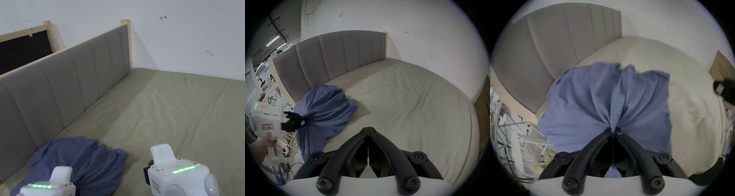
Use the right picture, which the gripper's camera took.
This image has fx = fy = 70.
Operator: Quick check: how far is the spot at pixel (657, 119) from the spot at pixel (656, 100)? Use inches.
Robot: 2.2
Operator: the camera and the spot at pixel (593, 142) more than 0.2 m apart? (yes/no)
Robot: No.
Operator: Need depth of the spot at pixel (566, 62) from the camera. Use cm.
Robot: 26.5
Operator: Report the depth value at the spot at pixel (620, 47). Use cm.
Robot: 44.7
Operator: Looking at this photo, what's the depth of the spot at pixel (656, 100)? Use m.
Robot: 0.184
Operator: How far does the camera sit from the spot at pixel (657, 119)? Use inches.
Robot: 6.2
